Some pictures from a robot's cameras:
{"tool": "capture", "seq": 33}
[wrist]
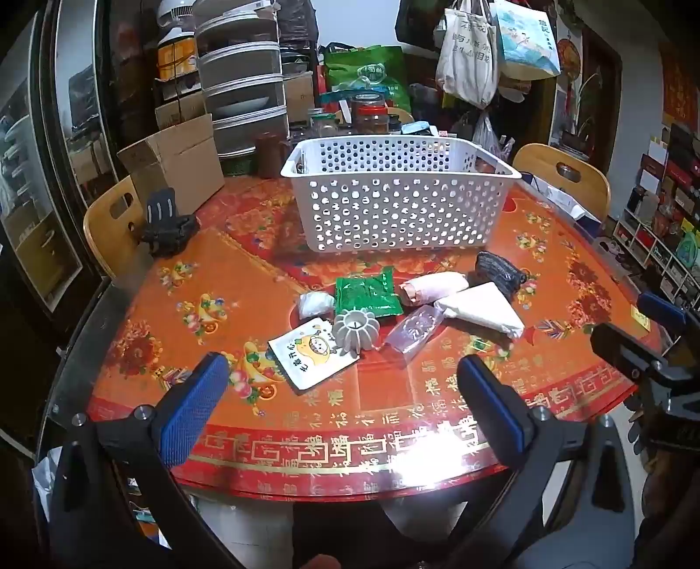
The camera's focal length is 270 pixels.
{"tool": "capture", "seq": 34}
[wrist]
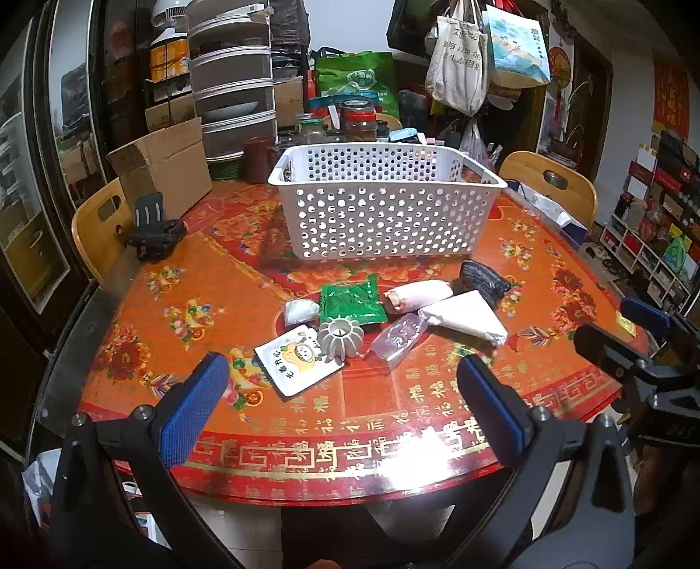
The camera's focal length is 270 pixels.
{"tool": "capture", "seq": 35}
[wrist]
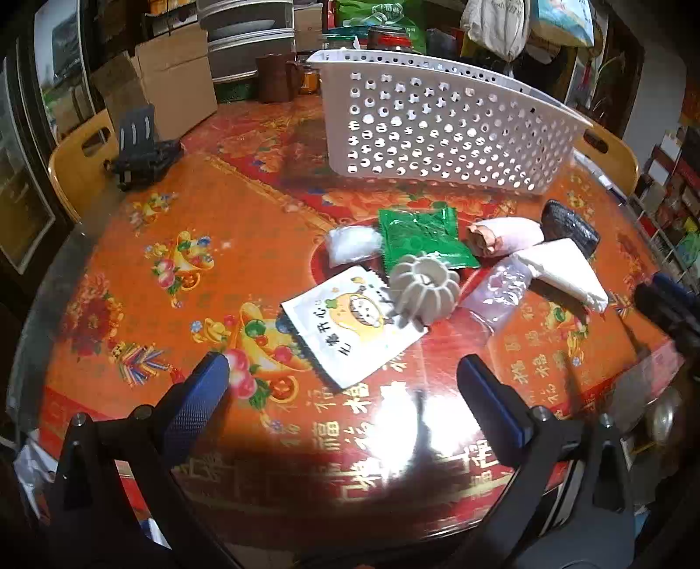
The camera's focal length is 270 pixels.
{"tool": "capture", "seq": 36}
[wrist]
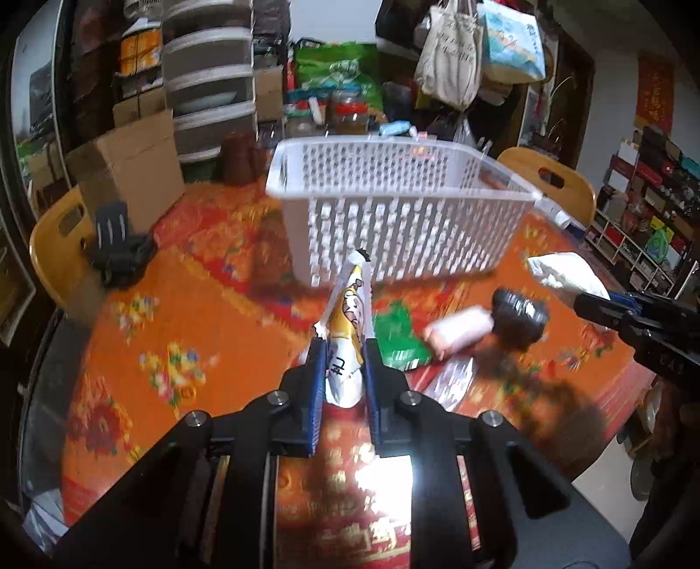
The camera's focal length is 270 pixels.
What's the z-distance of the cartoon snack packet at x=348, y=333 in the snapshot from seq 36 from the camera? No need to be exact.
122 mm.
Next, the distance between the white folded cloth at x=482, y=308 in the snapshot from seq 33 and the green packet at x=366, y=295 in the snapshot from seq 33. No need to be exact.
126 mm.
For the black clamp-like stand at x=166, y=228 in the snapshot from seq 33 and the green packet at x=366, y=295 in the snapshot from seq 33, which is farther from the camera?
The black clamp-like stand.
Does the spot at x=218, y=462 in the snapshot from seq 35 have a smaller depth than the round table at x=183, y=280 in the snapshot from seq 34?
Yes.
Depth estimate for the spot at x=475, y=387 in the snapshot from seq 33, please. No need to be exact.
84 mm.
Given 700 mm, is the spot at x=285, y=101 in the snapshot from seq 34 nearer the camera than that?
No.
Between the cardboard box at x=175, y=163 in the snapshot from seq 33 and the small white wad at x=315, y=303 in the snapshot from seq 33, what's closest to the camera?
The small white wad.
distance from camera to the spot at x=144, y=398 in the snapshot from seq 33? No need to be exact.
208 mm.
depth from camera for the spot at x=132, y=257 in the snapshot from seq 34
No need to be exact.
404 mm.
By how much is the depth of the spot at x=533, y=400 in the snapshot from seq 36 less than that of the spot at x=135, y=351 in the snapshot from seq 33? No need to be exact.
63 mm.
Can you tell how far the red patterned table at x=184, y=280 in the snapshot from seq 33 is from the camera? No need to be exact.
351 mm.
